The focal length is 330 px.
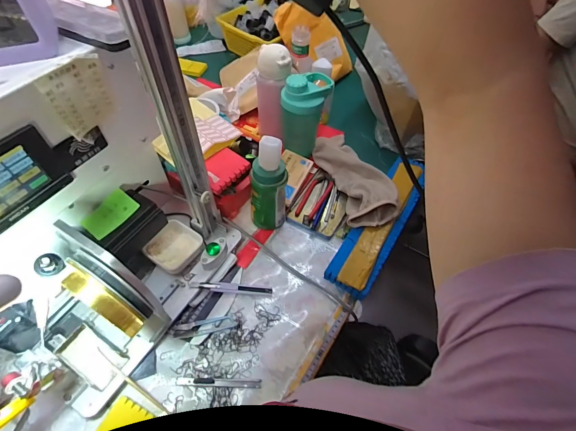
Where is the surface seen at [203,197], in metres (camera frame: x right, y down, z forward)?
(-0.125, -0.027, 0.485)

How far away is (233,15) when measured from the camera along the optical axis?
3.123 ft

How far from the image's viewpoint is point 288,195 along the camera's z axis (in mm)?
651

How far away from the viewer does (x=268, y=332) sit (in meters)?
0.52

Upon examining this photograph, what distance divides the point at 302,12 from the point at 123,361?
814 millimetres

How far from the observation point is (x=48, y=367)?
365 millimetres

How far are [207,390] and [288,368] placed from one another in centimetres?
12.1

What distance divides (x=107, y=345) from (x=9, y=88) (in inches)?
13.69

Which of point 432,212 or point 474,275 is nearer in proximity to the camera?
point 474,275

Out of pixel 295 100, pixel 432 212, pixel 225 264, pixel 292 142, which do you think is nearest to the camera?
pixel 432 212

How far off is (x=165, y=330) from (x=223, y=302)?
9.5cm

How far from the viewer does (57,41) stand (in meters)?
0.35

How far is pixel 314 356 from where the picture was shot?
1.633 feet

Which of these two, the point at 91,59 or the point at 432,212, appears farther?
the point at 91,59

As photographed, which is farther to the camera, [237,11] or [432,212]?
[237,11]

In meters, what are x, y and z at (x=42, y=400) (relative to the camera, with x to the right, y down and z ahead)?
(-0.344, 0.260, 0.456)

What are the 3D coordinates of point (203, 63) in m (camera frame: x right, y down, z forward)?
(-0.240, -0.432, 0.929)

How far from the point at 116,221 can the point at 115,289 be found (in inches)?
6.31

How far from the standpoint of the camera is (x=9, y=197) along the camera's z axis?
35.1cm

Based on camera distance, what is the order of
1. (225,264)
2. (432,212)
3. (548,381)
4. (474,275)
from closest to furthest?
(548,381), (474,275), (432,212), (225,264)

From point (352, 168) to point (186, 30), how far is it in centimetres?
74.2

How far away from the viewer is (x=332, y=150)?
2.294ft

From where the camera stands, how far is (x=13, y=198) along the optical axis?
0.35 meters
